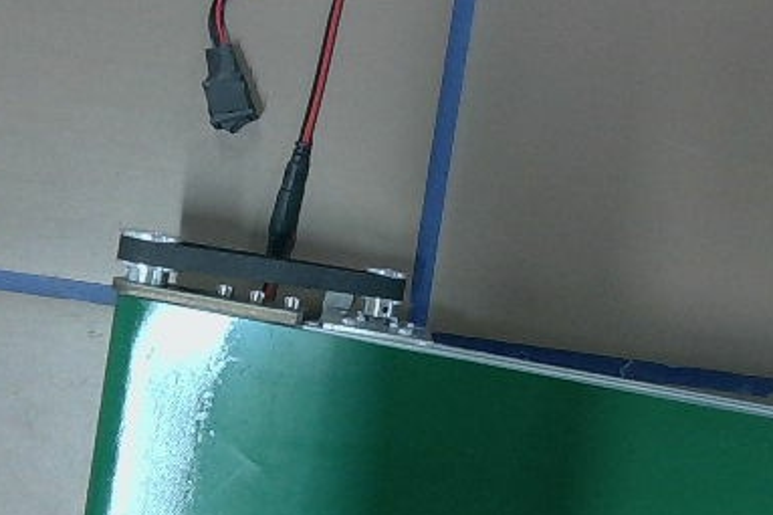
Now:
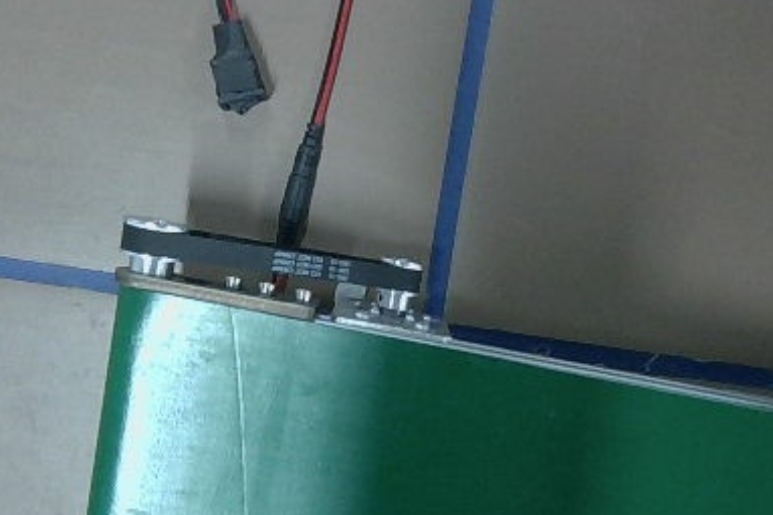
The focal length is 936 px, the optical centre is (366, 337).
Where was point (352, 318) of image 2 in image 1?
[338, 324]
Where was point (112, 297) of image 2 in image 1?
[108, 309]
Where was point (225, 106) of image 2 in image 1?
[216, 125]
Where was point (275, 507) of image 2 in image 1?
[266, 506]
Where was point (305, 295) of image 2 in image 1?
[294, 303]
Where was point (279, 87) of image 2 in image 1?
[268, 107]
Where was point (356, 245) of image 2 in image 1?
[342, 256]
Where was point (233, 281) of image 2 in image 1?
[225, 289]
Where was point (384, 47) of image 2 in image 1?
[368, 69]
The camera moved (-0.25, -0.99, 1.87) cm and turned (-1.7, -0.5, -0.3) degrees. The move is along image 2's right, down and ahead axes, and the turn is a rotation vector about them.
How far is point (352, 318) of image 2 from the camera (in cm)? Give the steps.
Match in image 1: (338, 324)
Lens distortion: small
Corrected for the turn = (338, 324) rotated by (1.7, 0.5, 0.3) degrees = (346, 296)
Parallax in y = 296 - 318 = -22 px
Pixels from centre = 296 - 337 = -41 px
Depth = (focal length · move down - pixels from centre · move ahead) / parallax = (936 · (-0.99) - (-41) · 1.87) / (-22) = (-926.64 - (-76.67)) / (-22) = -849.97 / (-22) = 38.6 cm
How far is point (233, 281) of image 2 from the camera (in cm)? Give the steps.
Match in image 1: (225, 289)
Lens distortion: small
Corrected for the turn = (225, 289) rotated by (1.7, 0.5, 0.3) degrees = (233, 260)
Parallax in y = 260 - 281 = -21 px
Pixels from centre = 260 - 337 = -77 px
Depth = (focal length · move down - pixels from centre · move ahead) / parallax = (936 · (-0.99) - (-77) · 1.87) / (-21) = (-926.64 - (-143.99)) / (-21) = -782.65 / (-21) = 37.3 cm
